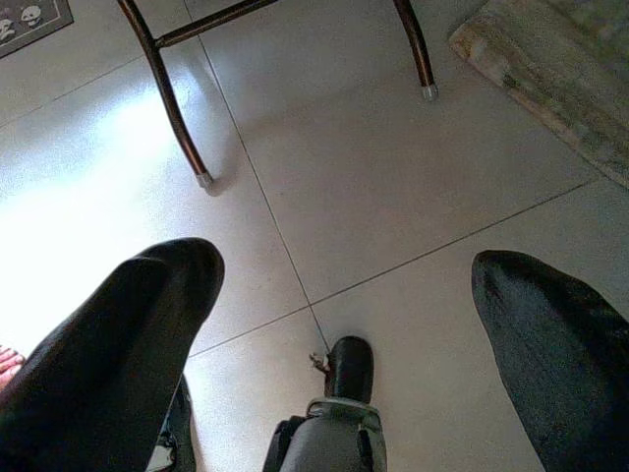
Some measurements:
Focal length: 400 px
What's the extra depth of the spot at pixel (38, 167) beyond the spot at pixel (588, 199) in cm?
It's 11.8 cm deeper.
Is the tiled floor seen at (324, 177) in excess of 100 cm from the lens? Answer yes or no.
no
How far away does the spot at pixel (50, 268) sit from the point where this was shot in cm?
Around 71.5 cm.
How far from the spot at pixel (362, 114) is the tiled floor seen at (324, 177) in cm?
approx 12.6 cm
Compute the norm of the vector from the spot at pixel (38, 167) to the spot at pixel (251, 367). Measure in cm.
It's about 55.1 cm.
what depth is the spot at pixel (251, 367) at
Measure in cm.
About 63.9 cm.
